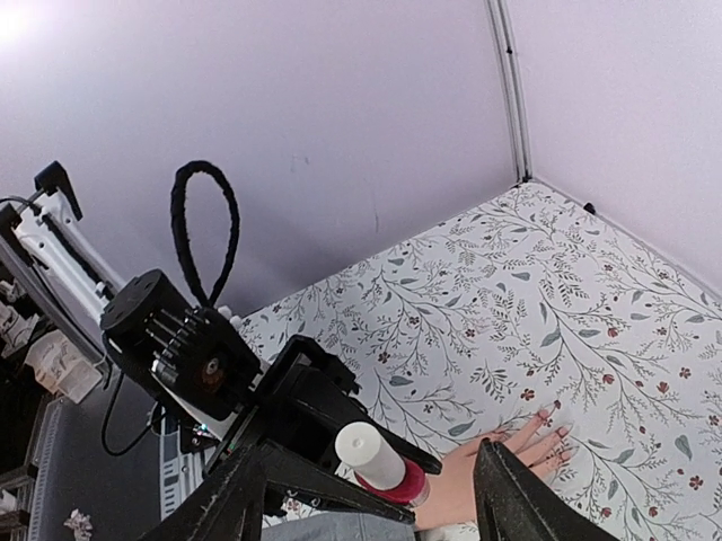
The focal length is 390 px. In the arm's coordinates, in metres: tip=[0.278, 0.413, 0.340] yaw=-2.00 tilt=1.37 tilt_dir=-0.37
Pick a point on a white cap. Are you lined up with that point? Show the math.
White cap: at (362, 448)
Where the gripper would land if lowered vertically: below the image
Error right in the image ~ -0.004 m
Error up in the image ~ 0.011 m
Image right, in the arm's axes = (cos(yaw), sin(yaw)) = (cos(-2.00), sin(-2.00)) = (-0.416, -0.909)
Image up, in the arm's axes = (-sin(yaw), cos(yaw)) = (0.909, -0.416)
Move = error right * image right + error up * image up = -0.004 * (-0.416, -0.909) + 0.011 * (0.909, -0.416) = (0.012, -0.001) m
New position = tip + move = (0.278, 0.413) + (0.012, -0.001) = (0.290, 0.412) m
Length of the move = sqrt(0.012**2 + (-0.001)**2) = 0.012 m
Lined up (within 0.02 m)? 0.012 < 0.02, so yes
